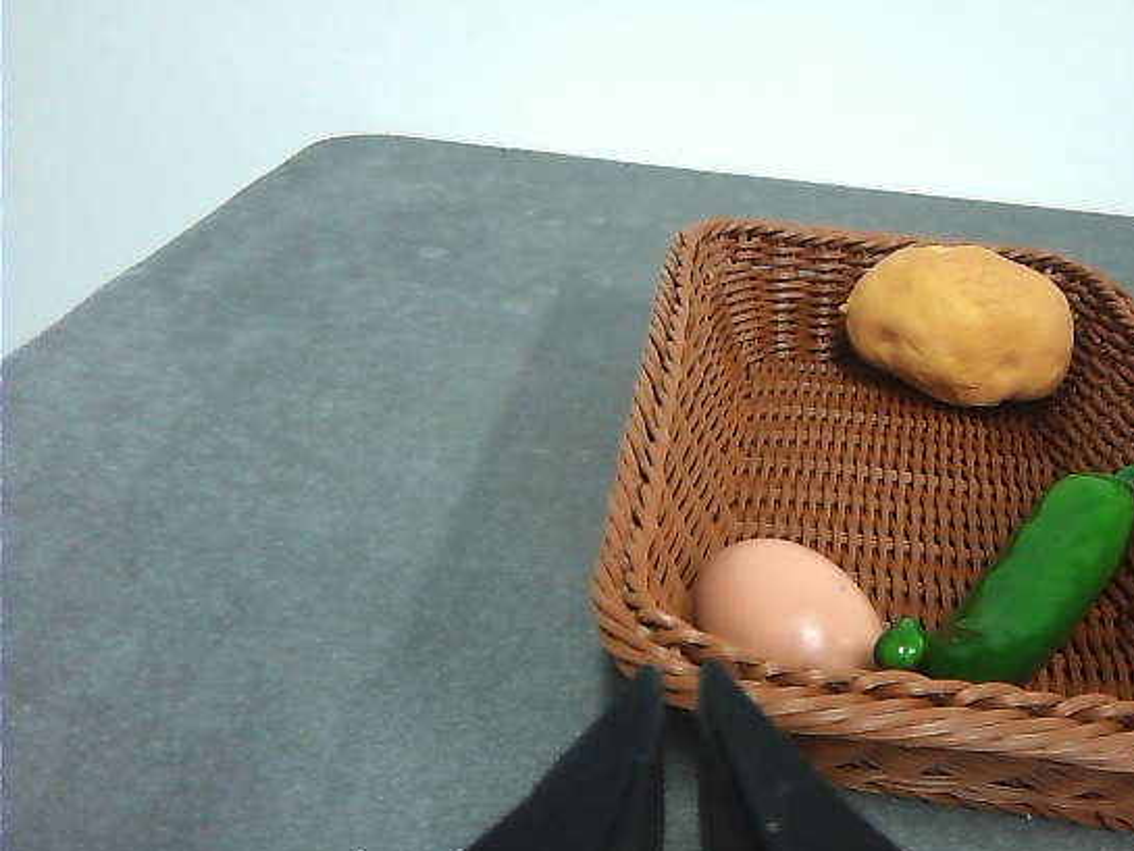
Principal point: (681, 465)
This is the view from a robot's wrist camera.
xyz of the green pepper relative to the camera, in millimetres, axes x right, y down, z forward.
(101, 32, 275)
